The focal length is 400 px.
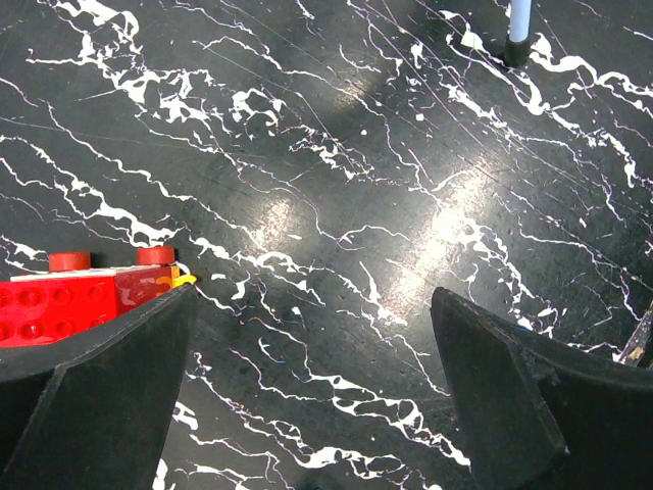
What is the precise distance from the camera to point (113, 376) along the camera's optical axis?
0.09 meters

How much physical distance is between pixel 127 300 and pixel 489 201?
282mm

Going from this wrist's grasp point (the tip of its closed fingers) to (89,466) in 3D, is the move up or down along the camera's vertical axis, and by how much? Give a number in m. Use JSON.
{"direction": "down", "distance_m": 0.026}

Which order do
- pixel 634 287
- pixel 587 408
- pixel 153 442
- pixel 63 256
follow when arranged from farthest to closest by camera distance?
1. pixel 634 287
2. pixel 63 256
3. pixel 153 442
4. pixel 587 408

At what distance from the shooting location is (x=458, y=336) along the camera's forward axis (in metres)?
0.12

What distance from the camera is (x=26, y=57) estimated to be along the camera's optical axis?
12.33 inches

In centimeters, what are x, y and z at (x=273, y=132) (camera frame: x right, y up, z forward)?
(-3.7, 9.4, 32.4)

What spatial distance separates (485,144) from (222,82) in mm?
223

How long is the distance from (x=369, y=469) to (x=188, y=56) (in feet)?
1.21

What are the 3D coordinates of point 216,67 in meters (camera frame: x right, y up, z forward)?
(-0.083, 0.146, 0.322)

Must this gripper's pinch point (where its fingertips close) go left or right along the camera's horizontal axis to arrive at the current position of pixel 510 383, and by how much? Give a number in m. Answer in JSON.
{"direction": "right", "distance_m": 0.045}

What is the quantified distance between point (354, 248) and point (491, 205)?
12.1 centimetres

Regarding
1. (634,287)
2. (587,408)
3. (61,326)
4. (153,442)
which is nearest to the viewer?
(587,408)

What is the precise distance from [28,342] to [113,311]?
4.3 centimetres

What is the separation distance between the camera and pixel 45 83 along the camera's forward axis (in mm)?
314

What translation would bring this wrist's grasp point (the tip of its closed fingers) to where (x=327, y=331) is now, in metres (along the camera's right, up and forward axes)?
(0.008, -0.049, 0.176)

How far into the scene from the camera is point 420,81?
0.33 m

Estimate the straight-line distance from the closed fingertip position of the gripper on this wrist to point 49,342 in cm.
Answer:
13.9

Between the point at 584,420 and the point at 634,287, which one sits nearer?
the point at 584,420

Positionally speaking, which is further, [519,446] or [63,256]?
[63,256]

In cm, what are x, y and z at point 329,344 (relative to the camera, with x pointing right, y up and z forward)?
(0.8, -7.8, 32.5)

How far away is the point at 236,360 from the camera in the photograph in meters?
0.32

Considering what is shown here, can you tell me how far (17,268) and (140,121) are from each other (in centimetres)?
15.1

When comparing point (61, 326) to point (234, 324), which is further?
point (234, 324)

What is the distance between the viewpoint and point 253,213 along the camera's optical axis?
1.058ft

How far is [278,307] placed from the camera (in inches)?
12.72

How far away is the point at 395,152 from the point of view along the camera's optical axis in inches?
12.98
